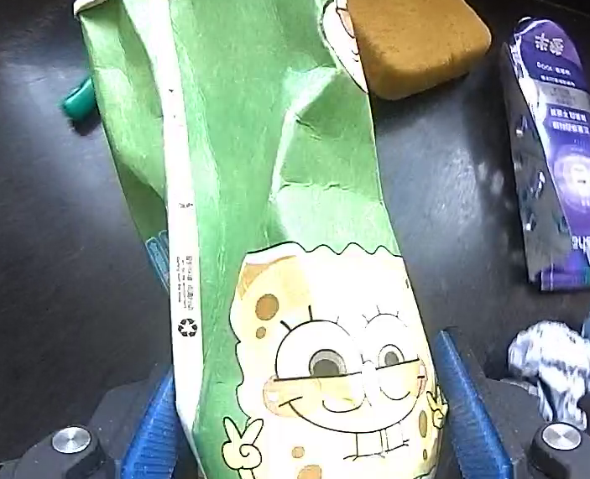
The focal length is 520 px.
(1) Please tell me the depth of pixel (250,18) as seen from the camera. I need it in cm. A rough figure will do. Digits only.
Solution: 10
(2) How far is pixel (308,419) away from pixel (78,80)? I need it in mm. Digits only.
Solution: 207
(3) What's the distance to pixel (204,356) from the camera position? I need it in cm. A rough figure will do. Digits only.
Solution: 9
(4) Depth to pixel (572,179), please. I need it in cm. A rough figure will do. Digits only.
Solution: 21
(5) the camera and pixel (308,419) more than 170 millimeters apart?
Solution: No.
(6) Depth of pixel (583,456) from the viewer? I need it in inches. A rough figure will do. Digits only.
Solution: 3
